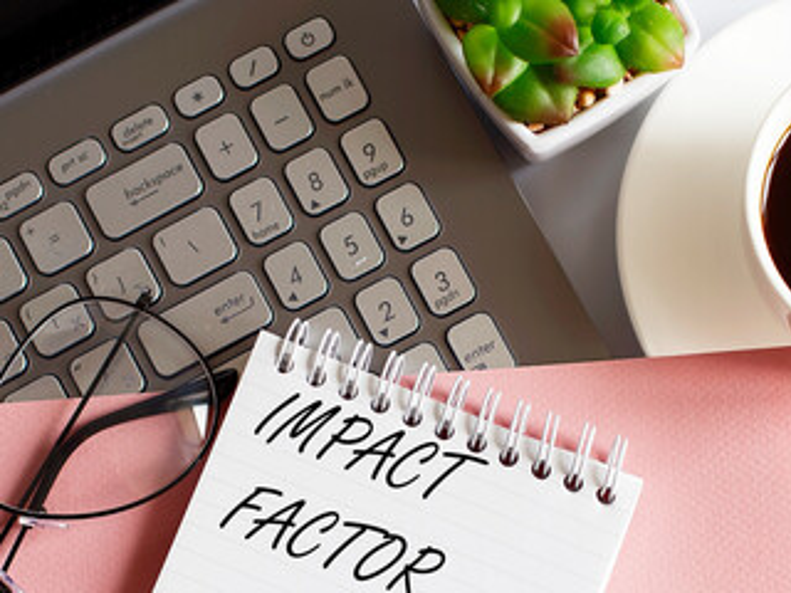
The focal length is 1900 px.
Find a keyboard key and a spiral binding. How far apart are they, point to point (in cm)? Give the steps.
Keyboard key: pixel (208, 322), depth ~ 48.0 cm
Spiral binding: pixel (451, 408), depth ~ 47.1 cm
Offset across the image ~ 6.5 cm
Depth offset = 48.0 - 47.1 = 0.9 cm
Distance = sqrt(offset across the image**2 + depth offset**2) = sqrt(6.5**2 + 0.9**2) = 6.6 cm
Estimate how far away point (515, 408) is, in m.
0.48
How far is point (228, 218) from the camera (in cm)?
48.2
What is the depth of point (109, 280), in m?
0.48
